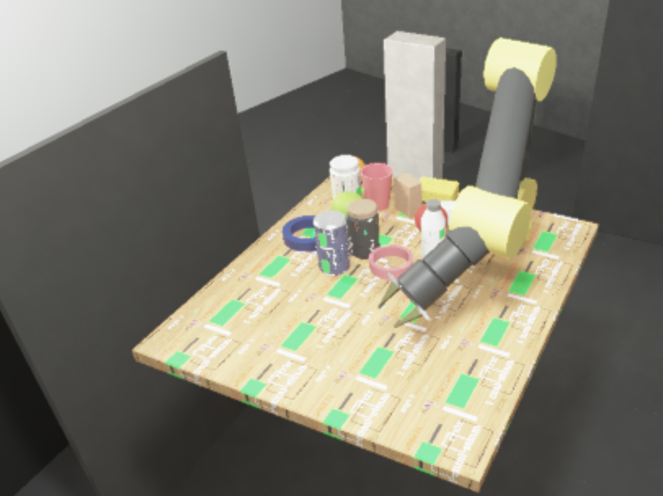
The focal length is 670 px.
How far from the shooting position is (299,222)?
5.030 feet

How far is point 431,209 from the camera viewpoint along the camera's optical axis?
134.4cm

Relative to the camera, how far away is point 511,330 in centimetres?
121.0

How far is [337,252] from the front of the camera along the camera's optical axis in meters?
1.35

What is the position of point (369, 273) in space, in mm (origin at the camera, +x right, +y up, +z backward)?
(80, -52, -1390)

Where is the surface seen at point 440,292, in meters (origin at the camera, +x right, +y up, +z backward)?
(0.180, -0.074, -1.096)

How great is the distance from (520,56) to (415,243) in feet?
1.47

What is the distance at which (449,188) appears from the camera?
1575 millimetres

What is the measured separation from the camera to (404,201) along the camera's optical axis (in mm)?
1542

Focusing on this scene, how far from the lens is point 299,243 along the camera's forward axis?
1.46 meters

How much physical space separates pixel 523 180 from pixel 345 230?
38.7 cm

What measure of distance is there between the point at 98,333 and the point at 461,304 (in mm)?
872

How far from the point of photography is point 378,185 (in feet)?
5.04

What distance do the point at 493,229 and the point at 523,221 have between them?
0.07 m

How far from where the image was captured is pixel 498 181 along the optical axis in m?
1.11

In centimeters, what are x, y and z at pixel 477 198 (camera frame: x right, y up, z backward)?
(23.9, 8.2, -108.8)

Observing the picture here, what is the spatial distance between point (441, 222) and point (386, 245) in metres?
0.14
